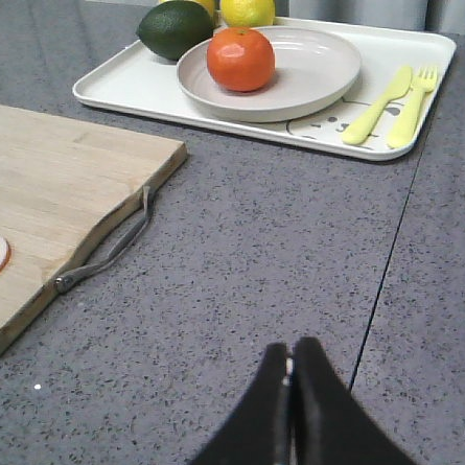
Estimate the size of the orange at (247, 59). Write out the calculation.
Physical span ≈ 6.8 cm
Edge pixels: (207, 59), (274, 59)
Span in the image = 274 - 207 = 67 px
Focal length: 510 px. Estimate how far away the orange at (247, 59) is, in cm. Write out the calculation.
Depth = focal length · physical span / span in the image = 510 · 6.8 / 67 = 51.8 cm
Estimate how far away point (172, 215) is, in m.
0.421
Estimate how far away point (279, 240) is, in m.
0.393
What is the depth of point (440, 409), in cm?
28.9
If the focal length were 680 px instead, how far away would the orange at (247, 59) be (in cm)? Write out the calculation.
Depth = focal length · physical span / span in the image = 680 · 6.8 / 67 = 69.0 cm
